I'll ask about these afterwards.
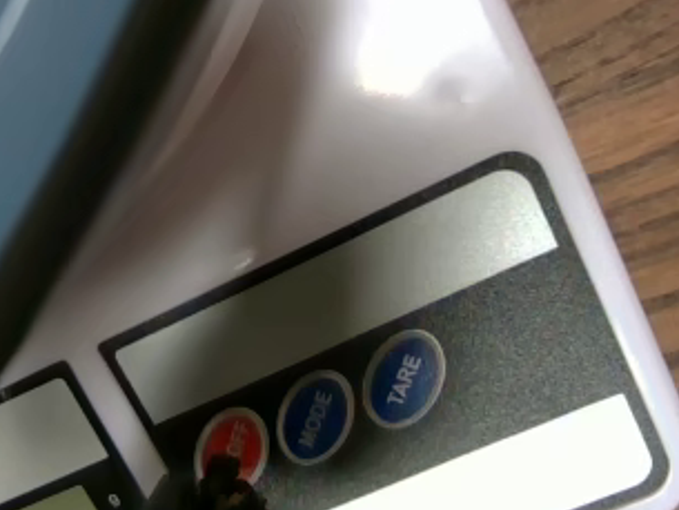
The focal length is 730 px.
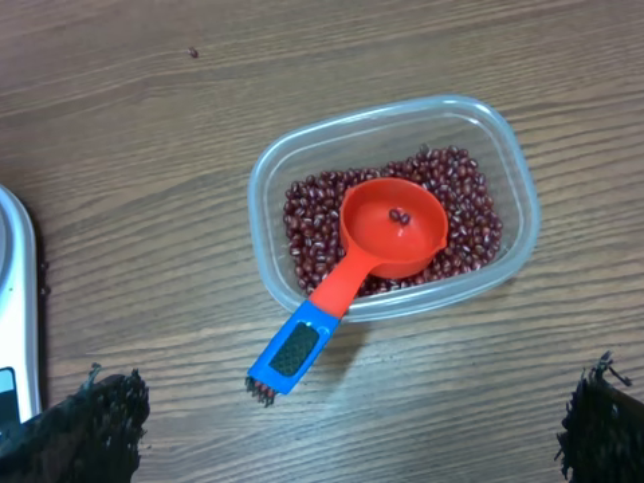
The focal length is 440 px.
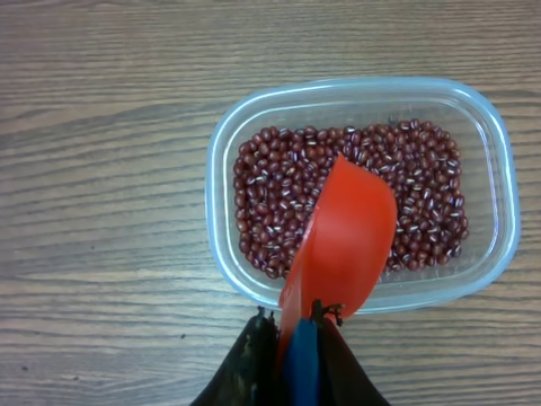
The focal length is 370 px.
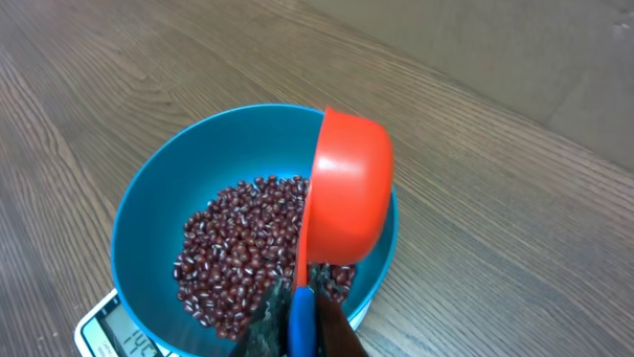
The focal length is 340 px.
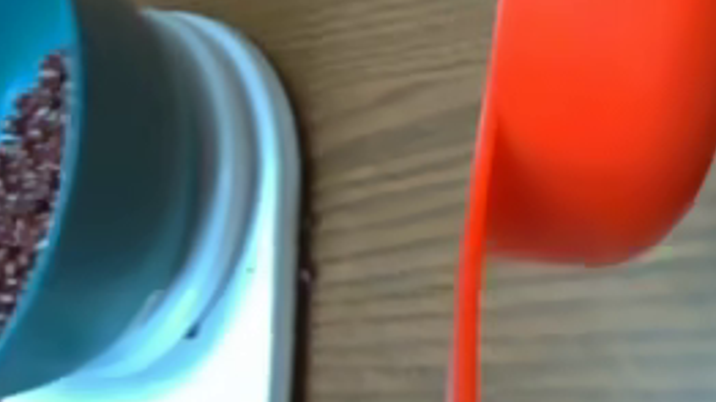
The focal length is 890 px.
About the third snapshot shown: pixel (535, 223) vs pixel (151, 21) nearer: pixel (535, 223)
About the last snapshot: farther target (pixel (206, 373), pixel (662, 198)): pixel (206, 373)
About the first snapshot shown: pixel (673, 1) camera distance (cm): 12.2
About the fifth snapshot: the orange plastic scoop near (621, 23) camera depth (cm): 10.2
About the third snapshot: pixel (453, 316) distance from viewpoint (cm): 24.0
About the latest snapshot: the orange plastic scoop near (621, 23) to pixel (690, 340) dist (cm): 16.6
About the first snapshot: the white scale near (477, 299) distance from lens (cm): 10.6
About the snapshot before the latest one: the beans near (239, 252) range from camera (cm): 22.8
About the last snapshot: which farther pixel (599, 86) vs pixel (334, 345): pixel (334, 345)
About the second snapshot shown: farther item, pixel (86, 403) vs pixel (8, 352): pixel (8, 352)
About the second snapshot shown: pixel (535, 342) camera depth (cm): 27.7
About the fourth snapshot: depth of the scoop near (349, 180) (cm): 11.1
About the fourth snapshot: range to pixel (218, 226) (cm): 25.2
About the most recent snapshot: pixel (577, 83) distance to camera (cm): 10.3
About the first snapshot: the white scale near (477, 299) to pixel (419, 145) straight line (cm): 2.3
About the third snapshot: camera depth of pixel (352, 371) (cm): 6.4
